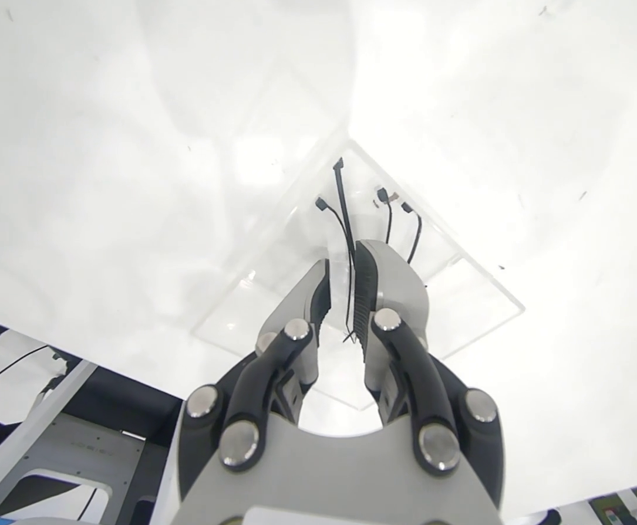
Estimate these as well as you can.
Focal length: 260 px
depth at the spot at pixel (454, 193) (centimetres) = 11.2
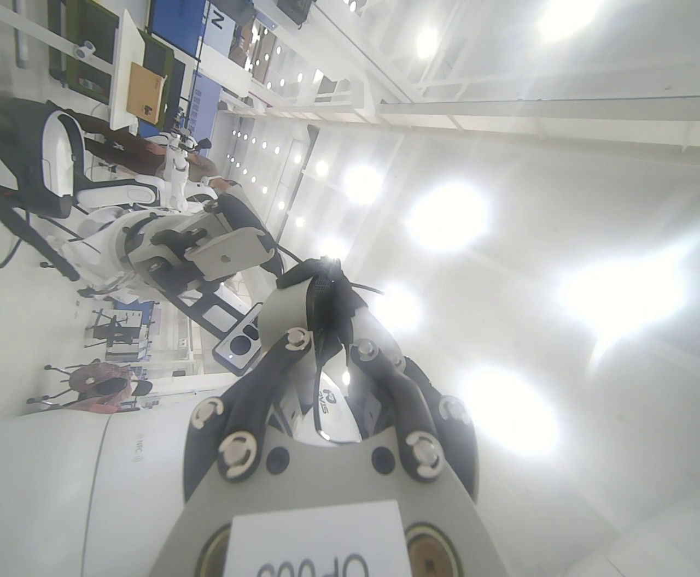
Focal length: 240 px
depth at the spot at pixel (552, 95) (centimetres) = 268.8
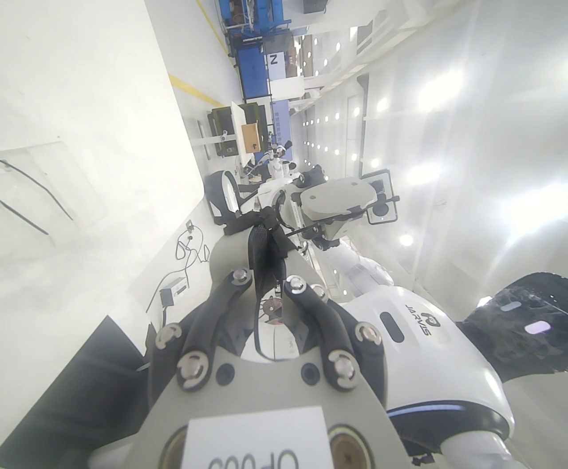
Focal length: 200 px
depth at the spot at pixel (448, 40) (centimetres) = 332.1
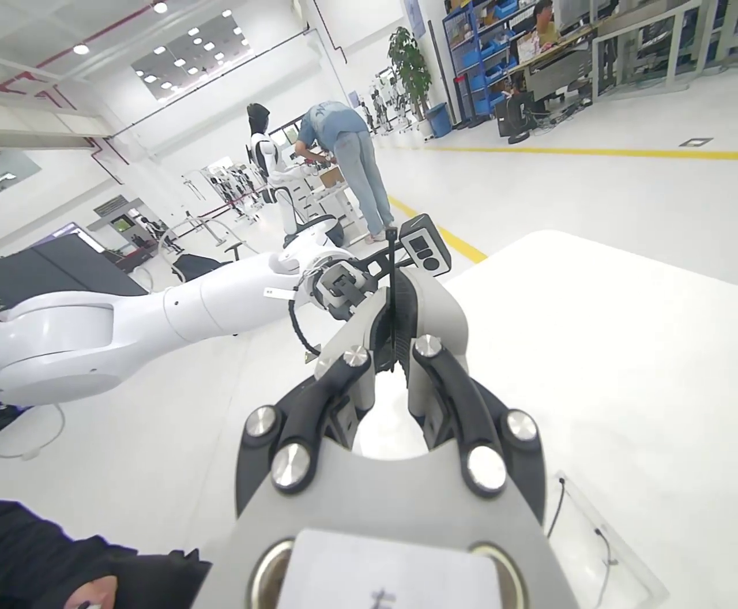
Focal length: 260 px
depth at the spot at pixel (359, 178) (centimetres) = 204.8
